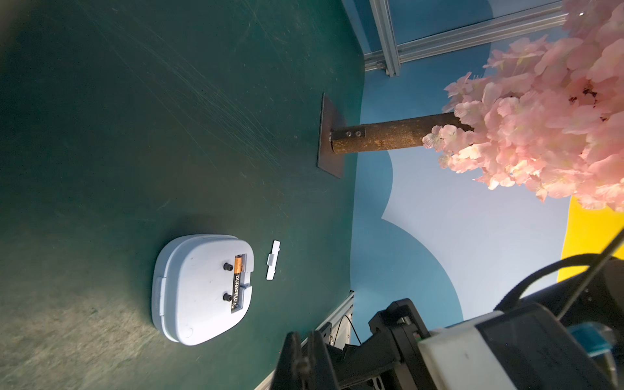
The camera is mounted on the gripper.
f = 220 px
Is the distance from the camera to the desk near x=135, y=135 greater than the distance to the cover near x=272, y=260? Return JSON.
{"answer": false}

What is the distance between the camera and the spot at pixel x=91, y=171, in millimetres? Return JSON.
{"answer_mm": 152}

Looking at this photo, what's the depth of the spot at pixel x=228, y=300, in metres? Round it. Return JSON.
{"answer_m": 0.21}

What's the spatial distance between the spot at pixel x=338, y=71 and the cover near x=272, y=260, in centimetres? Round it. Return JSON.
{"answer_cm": 42}

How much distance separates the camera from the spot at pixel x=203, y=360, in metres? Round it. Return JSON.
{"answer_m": 0.24}

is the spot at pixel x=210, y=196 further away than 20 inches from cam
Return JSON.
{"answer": false}

